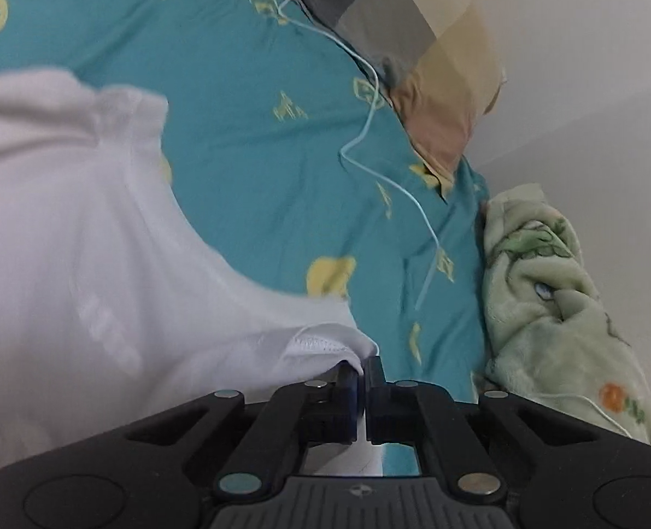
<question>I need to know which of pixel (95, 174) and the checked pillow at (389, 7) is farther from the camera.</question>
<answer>The checked pillow at (389, 7).</answer>
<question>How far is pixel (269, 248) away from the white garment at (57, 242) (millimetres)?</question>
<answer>~155 mm.</answer>
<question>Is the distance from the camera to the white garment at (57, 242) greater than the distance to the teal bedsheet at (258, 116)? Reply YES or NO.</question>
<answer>NO.</answer>
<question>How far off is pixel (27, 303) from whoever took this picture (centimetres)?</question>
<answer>~13.6 cm.</answer>
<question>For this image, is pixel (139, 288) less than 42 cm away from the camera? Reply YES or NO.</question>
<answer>YES.</answer>
